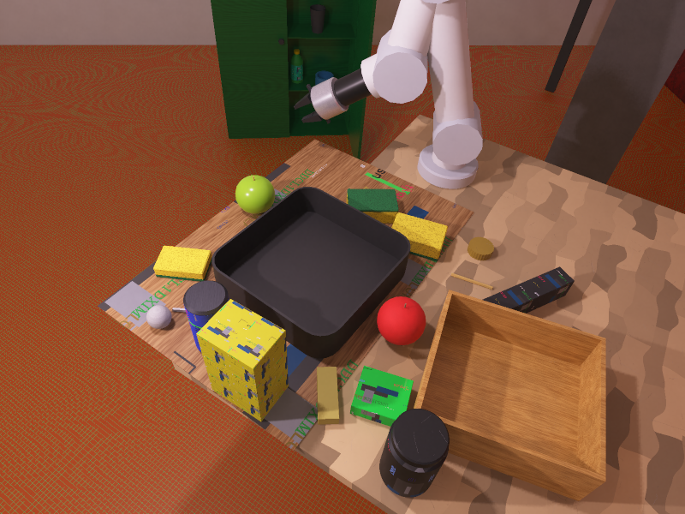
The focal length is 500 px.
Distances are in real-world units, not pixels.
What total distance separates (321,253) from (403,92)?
1.157ft

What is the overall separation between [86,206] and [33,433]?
3.538 feet

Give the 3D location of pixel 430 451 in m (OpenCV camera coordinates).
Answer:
(0.107, 0.237, 0.605)

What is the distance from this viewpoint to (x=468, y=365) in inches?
32.58

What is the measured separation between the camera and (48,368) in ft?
5.709

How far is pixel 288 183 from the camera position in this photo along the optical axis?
1.113 metres

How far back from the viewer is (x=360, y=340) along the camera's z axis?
849mm

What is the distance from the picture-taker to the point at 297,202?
1.021 metres

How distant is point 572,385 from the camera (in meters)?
0.814

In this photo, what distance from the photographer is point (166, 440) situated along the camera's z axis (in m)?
1.597

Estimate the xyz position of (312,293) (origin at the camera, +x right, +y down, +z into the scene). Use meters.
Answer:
(-0.054, 0.066, 0.907)

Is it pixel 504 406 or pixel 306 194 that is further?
pixel 306 194

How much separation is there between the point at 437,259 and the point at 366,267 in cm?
14.5

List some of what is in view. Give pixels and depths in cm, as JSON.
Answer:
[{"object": "cap", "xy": [480, 248], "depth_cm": 99.0}, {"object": "sponge", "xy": [421, 235], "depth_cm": 97.2}, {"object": "jar", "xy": [413, 452], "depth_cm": 60.3}]

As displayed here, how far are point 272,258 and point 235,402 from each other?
0.302 metres

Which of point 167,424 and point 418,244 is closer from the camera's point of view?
point 418,244

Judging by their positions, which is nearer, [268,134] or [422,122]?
[422,122]

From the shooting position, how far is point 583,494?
677 millimetres
